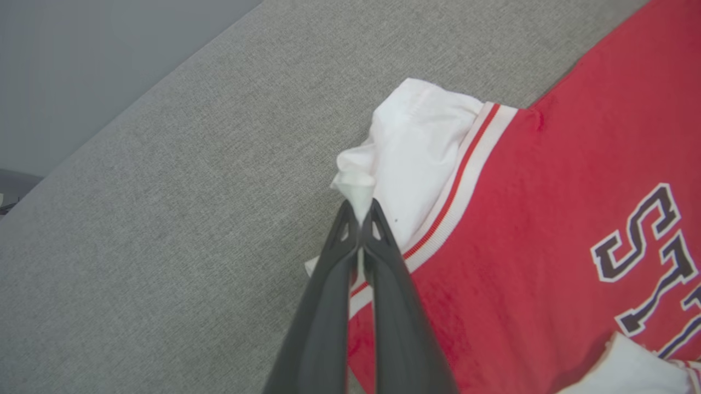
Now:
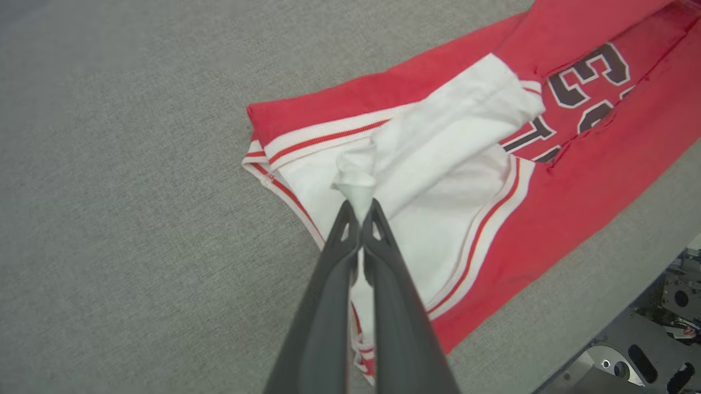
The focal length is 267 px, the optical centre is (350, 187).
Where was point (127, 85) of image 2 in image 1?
[193, 330]
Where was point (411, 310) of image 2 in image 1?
on the gripper
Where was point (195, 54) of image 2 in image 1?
[268, 277]
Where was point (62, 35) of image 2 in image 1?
[87, 254]
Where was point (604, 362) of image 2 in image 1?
out of view
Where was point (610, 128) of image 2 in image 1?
out of view
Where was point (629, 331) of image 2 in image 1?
out of view
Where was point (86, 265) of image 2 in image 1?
out of view
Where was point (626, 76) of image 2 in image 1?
out of view
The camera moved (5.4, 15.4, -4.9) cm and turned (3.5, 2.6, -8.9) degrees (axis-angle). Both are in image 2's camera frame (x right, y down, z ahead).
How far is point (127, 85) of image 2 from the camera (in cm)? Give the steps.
Match in image 1: (193, 330)
Lens distortion: too large to triangulate
Estimated depth ≈ 19.2 cm
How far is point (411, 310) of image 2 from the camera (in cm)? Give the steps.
Match in image 1: it moves with the camera, so can't triangulate
Estimated depth ≈ 6.2 cm
